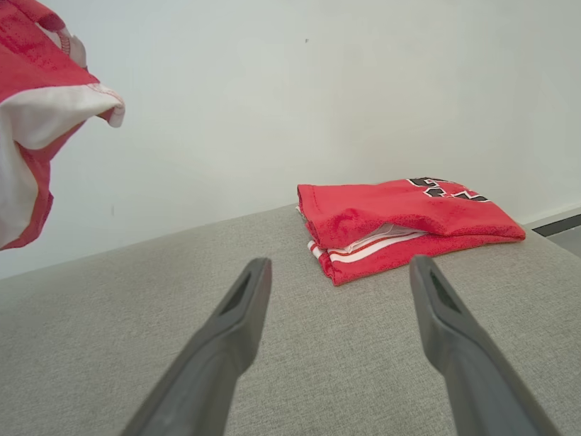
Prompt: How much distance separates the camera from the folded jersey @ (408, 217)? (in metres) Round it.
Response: 0.31 m

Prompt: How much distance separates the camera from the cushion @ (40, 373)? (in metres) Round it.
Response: 0.28 m

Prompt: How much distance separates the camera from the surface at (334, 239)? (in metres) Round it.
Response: 0.31 m

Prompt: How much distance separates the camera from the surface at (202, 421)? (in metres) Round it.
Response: 0.06 m

